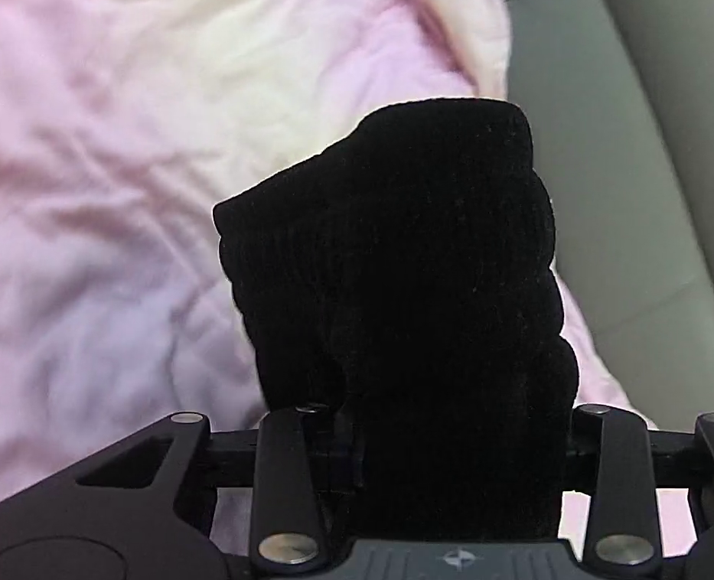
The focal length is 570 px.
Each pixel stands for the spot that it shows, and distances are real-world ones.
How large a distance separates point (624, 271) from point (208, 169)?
3.198 feet

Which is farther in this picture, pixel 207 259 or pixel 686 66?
pixel 686 66

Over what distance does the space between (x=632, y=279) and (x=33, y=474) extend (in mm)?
1117

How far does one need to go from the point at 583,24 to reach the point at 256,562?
118.0 cm

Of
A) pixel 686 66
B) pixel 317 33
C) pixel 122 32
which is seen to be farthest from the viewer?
pixel 686 66

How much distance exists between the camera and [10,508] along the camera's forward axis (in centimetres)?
6.6

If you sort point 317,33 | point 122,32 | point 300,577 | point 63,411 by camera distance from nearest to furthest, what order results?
point 300,577
point 63,411
point 122,32
point 317,33

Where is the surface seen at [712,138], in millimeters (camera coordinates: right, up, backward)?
(735, 312, -983)

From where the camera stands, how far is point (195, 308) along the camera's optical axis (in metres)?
0.29

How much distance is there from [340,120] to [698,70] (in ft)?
3.03

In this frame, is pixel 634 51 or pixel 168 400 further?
pixel 634 51

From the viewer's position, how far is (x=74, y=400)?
0.23m

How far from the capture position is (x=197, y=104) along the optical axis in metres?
0.33

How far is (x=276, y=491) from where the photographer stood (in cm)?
7.9

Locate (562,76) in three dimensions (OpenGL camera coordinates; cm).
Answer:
(40.3, 42.8, -101.8)

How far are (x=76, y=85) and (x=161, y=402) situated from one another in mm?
162

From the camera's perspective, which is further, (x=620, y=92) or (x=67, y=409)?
(x=620, y=92)

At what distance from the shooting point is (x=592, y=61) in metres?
1.00

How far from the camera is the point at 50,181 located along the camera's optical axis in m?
0.24

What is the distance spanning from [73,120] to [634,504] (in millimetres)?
279

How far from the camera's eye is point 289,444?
0.09 metres

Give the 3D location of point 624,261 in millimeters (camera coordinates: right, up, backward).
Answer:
(543, 54, -1060)

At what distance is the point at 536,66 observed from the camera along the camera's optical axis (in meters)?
1.03
